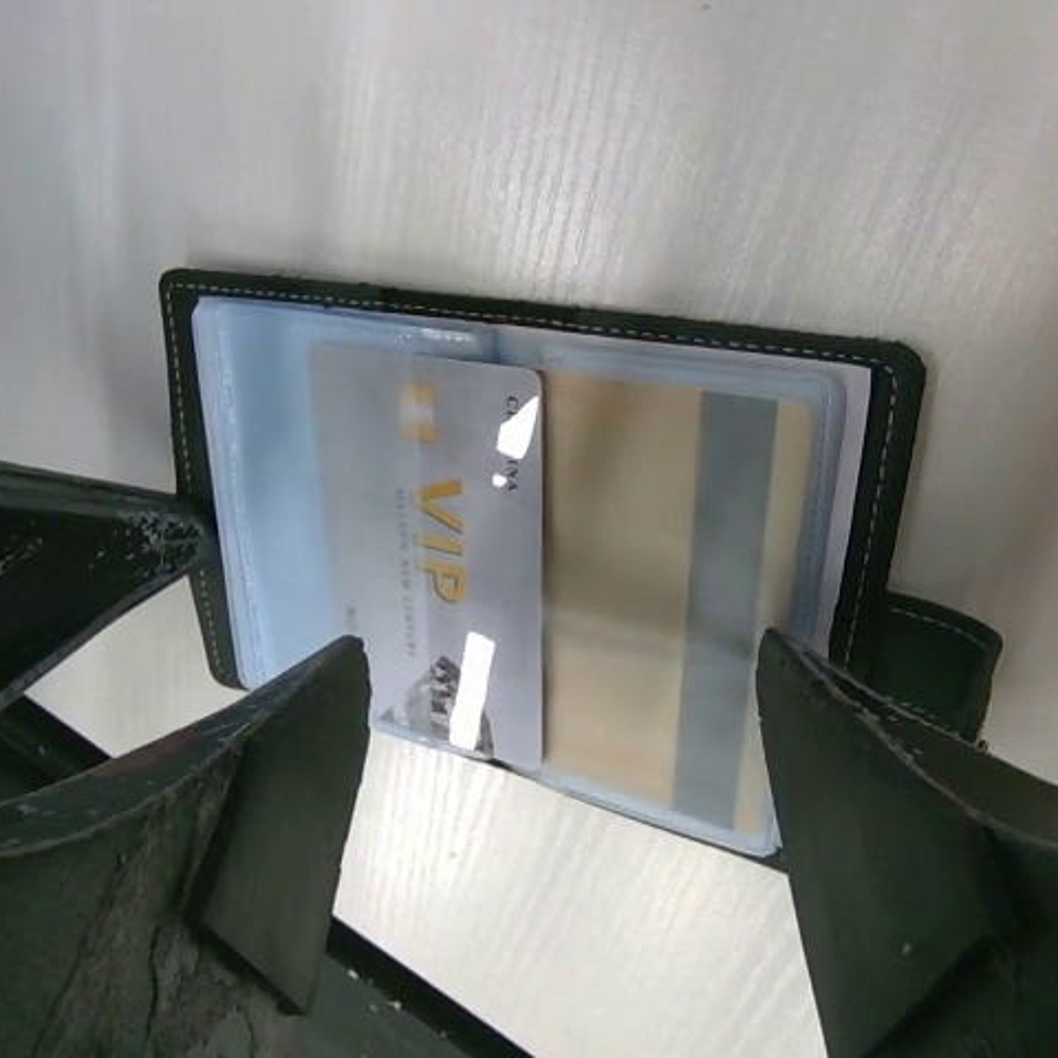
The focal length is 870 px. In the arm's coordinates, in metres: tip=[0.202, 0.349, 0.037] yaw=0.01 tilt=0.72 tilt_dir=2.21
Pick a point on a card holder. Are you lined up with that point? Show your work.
Card holder: pixel (752, 435)
Going straight down, the gripper lands at: (611, 618)
Gap right in the image: about 0.024 m
Gap up in the image: about 0.037 m
Image right, in the arm's axes = (cos(yaw), sin(yaw)) = (cos(0.01), sin(0.01)) = (1.000, 0.010)
Image up, in the arm's axes = (-sin(yaw), cos(yaw)) = (-0.010, 1.000)
Move = gap right * image right + gap up * image up = 0.024 * (1.000, 0.010) + 0.037 * (-0.010, 1.000) = (0.024, 0.037) m
New position = tip + move = (0.202, 0.349) + (0.024, 0.037) = (0.226, 0.386) m
Length of the move = sqrt(0.024^2 + 0.037^2) = 0.044 m
Lined up (within 0.02 m)? 0.044 >= 0.02, so no
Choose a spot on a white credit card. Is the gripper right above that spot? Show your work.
White credit card: pixel (428, 441)
Going straight down, the gripper lands at: (611, 618)
Gap right in the image: about -0.041 m
Gap up in the image: about 0.029 m
Image right, in the arm's axes = (cos(yaw), sin(yaw)) = (cos(0.01), sin(0.01)) = (1.000, 0.010)
Image up, in the arm's axes = (-sin(yaw), cos(yaw)) = (-0.010, 1.000)
Move = gap right * image right + gap up * image up = -0.041 * (1.000, 0.010) + 0.029 * (-0.010, 1.000) = (-0.041, 0.029) m
New position = tip + move = (0.202, 0.349) + (-0.041, 0.029) = (0.161, 0.378) m
Length of the move = sqrt((-0.041)^2 + 0.029^2) = 0.050 m
Lined up (within 0.02 m)? 0.050 >= 0.02, so no
